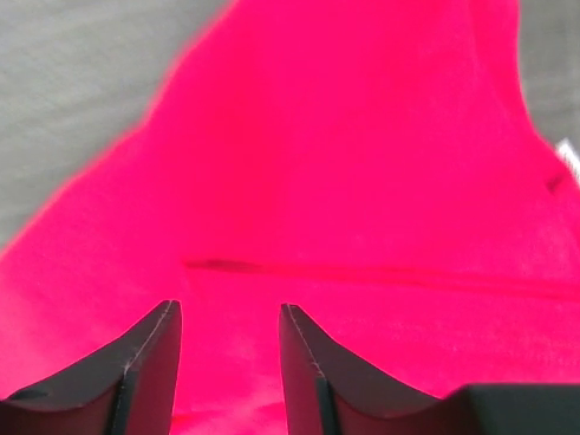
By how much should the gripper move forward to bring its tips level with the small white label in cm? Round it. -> 6
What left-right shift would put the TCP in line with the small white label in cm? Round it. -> right by 13
